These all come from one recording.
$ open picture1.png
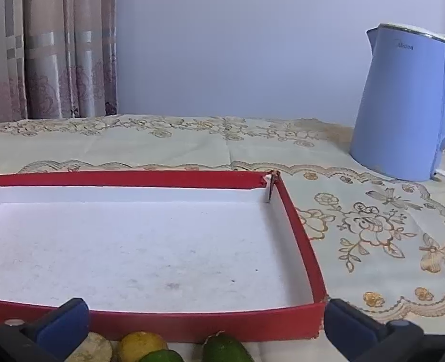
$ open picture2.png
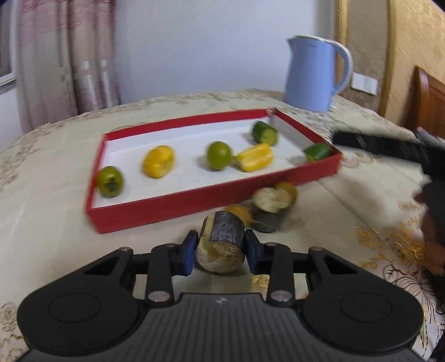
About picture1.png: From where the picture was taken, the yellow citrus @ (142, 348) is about 179 mm away.
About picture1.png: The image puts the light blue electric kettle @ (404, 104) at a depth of 472 mm.
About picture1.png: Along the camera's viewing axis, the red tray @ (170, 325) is 197 mm out.
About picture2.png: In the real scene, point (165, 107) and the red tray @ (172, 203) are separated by 389 mm, point to point.
